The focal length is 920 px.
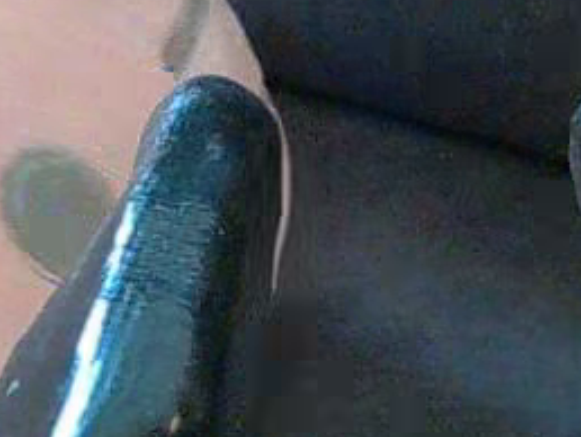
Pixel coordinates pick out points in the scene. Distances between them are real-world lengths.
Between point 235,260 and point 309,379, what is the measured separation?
31.6 cm

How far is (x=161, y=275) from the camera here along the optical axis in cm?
6.5

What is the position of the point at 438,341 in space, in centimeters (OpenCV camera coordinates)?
(6.2, 5.0, 38.8)

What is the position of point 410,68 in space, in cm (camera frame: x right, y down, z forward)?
(6.0, -7.5, 44.5)

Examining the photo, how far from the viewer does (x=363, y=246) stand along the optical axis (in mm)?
414

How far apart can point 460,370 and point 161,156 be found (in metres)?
0.321

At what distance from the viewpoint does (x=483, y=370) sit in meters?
0.381

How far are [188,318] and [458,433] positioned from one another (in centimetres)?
32.2

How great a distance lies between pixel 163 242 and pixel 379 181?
0.374m

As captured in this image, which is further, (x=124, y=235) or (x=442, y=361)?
(x=442, y=361)

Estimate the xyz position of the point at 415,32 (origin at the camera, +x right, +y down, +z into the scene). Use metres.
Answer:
(0.060, -0.091, 0.432)

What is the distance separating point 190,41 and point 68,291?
22.4 centimetres

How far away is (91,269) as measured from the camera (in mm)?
67

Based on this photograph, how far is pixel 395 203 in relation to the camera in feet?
1.407

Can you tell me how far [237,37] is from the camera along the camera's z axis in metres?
0.313

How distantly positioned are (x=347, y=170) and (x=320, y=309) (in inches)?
3.06

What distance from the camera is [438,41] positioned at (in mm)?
431

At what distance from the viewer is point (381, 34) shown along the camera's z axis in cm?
43.9

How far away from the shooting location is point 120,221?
0.070 metres
